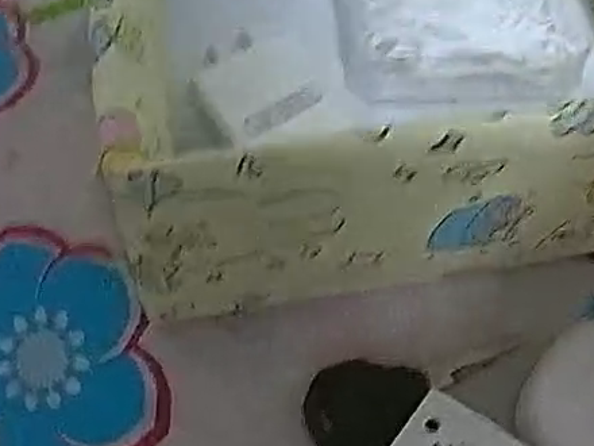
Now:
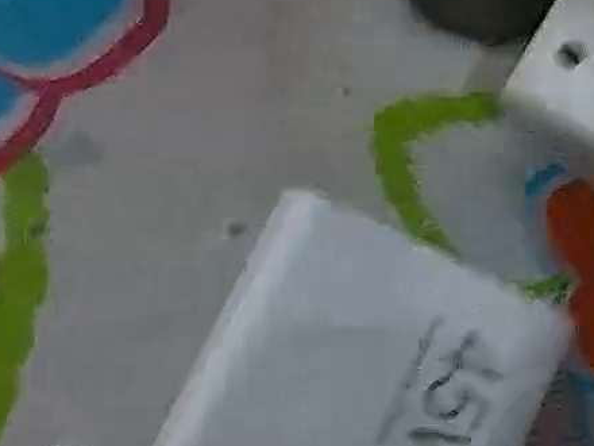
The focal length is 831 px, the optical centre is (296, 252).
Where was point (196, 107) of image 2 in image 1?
out of view
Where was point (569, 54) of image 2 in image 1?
out of view
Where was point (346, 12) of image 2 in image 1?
[272, 436]
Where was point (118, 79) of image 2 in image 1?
out of view
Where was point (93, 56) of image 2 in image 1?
out of view
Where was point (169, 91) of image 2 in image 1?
out of view
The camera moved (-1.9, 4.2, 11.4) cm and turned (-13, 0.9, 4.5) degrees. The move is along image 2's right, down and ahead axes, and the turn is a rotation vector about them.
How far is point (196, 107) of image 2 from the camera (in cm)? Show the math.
Same point in image 1: out of view, so can't triangulate
Estimated depth ≈ 14.2 cm
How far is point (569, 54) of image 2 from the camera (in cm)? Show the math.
Same point in image 1: out of view, so can't triangulate
Estimated depth ≈ 12.5 cm
